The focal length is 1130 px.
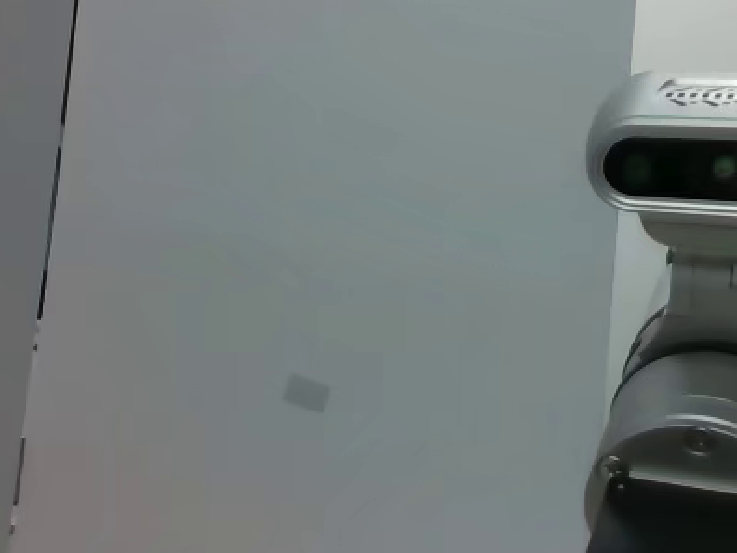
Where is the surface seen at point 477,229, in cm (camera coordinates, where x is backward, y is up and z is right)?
(-78.0, 3.2, 7.4)

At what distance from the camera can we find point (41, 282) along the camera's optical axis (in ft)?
2.624

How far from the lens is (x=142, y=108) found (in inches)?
31.77

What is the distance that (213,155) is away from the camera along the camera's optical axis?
0.800m

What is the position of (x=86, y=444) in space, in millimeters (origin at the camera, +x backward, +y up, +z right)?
(-788, -118, -197)

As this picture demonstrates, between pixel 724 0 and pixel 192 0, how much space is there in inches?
69.52

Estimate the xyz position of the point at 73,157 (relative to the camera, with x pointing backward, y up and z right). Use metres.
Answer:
(-0.807, 0.086, -0.212)

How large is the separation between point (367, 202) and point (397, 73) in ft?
0.305

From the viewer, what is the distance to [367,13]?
31.50 inches

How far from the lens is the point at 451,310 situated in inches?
30.60

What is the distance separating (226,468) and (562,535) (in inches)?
9.08

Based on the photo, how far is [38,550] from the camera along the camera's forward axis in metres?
0.785

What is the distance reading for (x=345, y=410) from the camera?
30.59 inches

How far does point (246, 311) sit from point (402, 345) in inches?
4.39

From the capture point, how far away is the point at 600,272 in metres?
0.775

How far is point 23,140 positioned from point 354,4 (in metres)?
0.249

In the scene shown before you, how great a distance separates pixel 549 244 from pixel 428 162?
10.0 cm

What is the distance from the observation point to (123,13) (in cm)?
81.5
